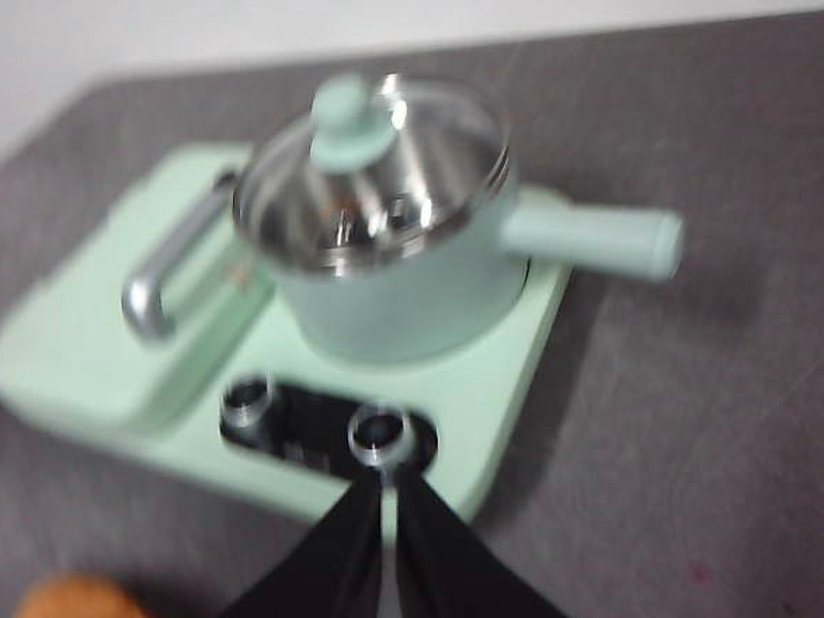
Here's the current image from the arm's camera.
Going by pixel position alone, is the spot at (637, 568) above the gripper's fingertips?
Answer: no
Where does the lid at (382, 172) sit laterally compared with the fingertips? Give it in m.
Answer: 0.002 left
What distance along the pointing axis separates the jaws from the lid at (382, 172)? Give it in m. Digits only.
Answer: 0.224
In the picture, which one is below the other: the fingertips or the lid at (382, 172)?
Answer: the fingertips
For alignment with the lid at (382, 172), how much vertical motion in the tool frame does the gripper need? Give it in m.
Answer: 0.033 up
